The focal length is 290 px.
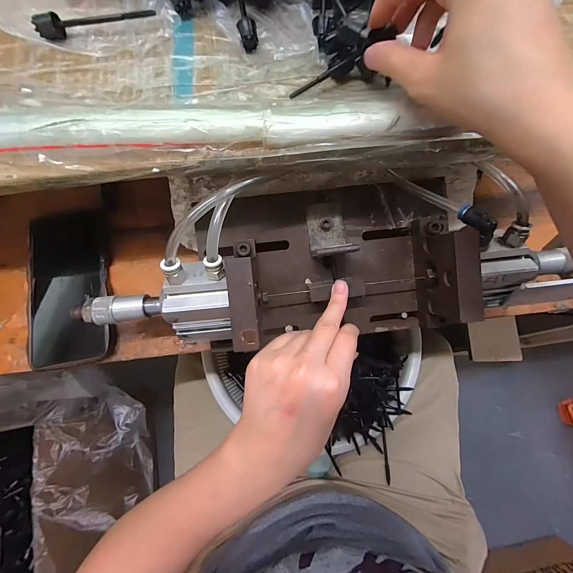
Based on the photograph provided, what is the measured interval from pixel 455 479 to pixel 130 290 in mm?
504

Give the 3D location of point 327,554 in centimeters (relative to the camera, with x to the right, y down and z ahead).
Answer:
(3.3, 20.7, 23.4)

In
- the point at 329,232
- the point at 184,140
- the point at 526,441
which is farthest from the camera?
the point at 526,441

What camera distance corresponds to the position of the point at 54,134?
0.194m

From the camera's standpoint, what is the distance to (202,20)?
0.229 m

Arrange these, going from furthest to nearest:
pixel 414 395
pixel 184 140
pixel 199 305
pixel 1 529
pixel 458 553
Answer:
1. pixel 1 529
2. pixel 414 395
3. pixel 458 553
4. pixel 199 305
5. pixel 184 140

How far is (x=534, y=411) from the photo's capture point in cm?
99.5

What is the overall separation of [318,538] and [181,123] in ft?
1.291

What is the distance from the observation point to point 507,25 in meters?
0.127

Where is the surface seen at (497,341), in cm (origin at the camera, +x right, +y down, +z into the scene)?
(62.0, 15.8, 84.7)

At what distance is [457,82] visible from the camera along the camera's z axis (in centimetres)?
14.5

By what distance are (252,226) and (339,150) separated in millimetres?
114

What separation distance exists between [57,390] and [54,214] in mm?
391

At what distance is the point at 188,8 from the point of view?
8.84 inches

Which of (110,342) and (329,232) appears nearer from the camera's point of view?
(329,232)

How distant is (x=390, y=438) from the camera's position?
1.433 ft

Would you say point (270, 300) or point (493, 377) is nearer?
point (270, 300)

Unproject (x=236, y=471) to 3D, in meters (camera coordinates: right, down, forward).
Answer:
(-0.033, 0.124, 0.203)

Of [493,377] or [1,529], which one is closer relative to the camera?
[1,529]

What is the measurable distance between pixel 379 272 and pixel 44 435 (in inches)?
25.34

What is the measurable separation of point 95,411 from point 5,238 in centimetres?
41.8

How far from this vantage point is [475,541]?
374mm

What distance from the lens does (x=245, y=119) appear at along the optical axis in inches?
7.49
